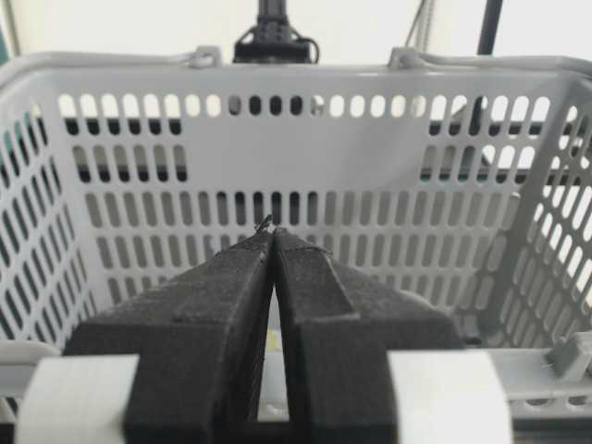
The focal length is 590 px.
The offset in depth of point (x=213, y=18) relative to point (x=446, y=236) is 616 mm.
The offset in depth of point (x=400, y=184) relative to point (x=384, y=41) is -648 mm.
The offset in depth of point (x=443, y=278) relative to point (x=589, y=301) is 122 mm.
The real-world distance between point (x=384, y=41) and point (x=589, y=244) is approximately 816 mm.
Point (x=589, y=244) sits 423 mm from the camera.
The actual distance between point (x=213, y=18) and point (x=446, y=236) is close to 797 mm.
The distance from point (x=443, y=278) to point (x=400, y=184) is 116 mm.
